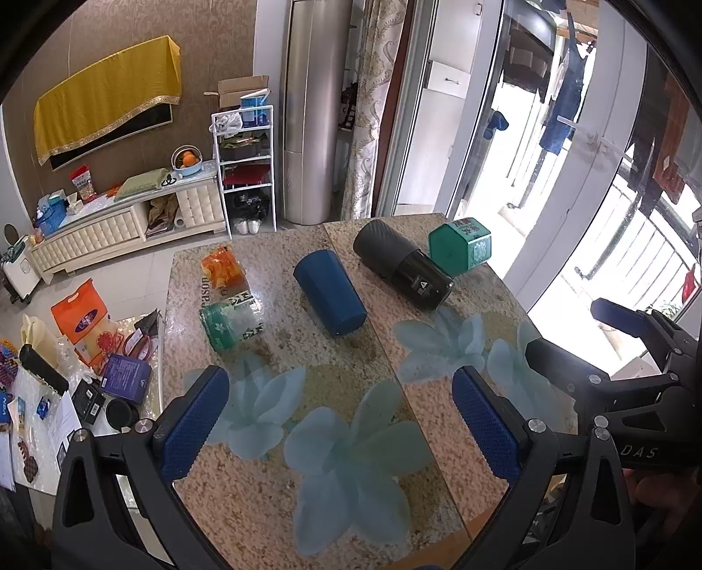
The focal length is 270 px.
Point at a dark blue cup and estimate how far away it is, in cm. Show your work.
Pixel: (330, 298)
Edges: (308, 253), (353, 331)
Apparent span = √((353 − 308)² + (331 − 253)²) = 90 px
Physical span ≈ 12.9 cm
Depth = focal length × physical span ÷ apparent span = 270 × 12.9 ÷ 90 = 38.7 cm
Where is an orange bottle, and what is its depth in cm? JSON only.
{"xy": [222, 270], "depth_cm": 38.5}
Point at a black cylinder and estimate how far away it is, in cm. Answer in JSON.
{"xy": [402, 265], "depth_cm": 41.4}
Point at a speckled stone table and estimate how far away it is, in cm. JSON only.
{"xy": [281, 491], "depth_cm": 23.8}
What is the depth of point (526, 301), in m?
0.860
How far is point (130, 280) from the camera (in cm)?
132.8
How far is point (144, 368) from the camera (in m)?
0.542
